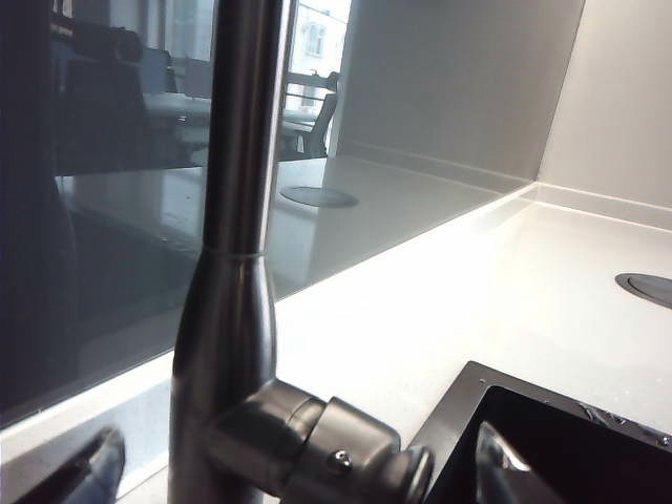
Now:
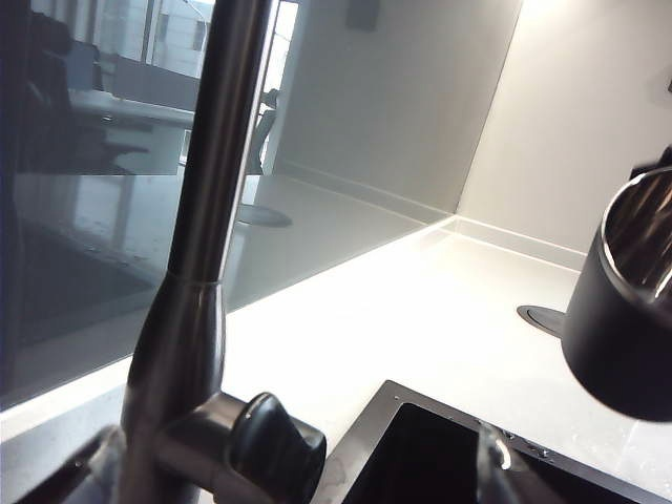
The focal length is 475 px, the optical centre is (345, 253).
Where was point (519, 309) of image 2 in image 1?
[618, 277]
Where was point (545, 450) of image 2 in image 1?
[665, 437]
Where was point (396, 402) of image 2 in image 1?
[481, 385]
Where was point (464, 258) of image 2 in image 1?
[550, 228]
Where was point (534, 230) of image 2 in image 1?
[630, 191]
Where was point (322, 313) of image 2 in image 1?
[395, 293]
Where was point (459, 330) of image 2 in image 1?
[549, 304]
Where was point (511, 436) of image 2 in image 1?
[622, 421]
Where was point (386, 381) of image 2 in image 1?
[469, 362]
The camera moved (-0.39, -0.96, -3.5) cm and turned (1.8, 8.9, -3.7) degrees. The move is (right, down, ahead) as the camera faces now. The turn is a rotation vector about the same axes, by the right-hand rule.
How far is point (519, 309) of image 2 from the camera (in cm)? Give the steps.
Match in image 1: (618, 277)
Lens distortion: small
Without the rotation = (618, 277) rotated by (-1.8, -8.9, 3.7) degrees = (525, 304)
Shift in x = 525 - 519 = 6 px, too small to triangulate
Estimated depth ≈ 81.4 cm
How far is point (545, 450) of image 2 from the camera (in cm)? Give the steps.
Match in image 1: (665, 437)
Lens distortion: small
Without the rotation = (665, 437) rotated by (-1.8, -8.9, 3.7) degrees = (559, 455)
Shift in x = 559 - 545 = 14 px
Pixels from centre = 559 - 345 = 214 px
Depth = (focal length * move right - pixels from centre * move ahead) / shift = (475 * (-0.39) - 214 * (-3.5)) / 14 = (-185.25 - (-749)) / 14 = 563.75 / 14 = 40.3 cm
